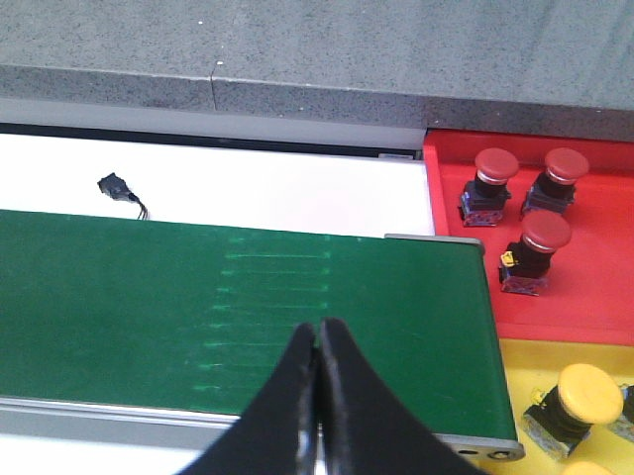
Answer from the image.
Suppose the photo fades out column by column, beginning on the left. Is the red tray at (586, 304) gone before the middle of the picture? Answer: no
If this photo were placed immediately to the right of another photo, would the red button at (547, 230) be closer to the join than to this photo's outer edge? Answer: no
If the camera were level and pointing due north, would the red tray at (586, 304) be toward the west or east? Answer: east
